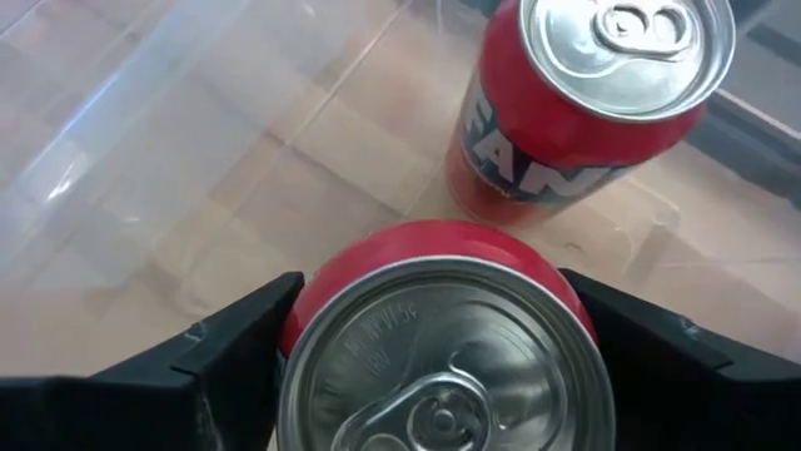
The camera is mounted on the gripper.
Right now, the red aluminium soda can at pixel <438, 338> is 3.3 cm from the gripper tips.
